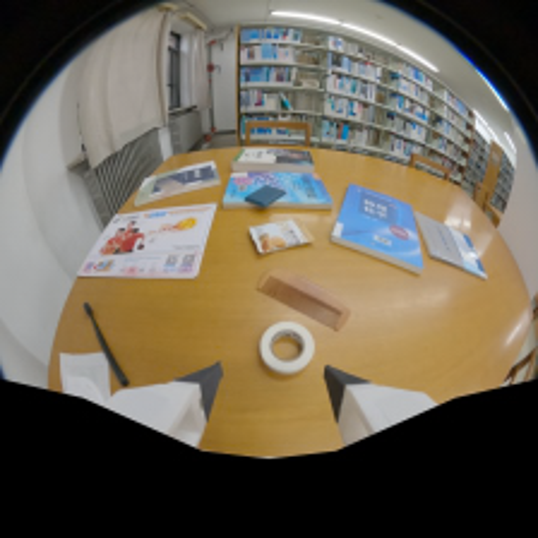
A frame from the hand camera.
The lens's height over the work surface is 10.0 inches.
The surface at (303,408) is 0.0 inches above the work surface.
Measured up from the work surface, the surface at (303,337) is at 0.6 inches.
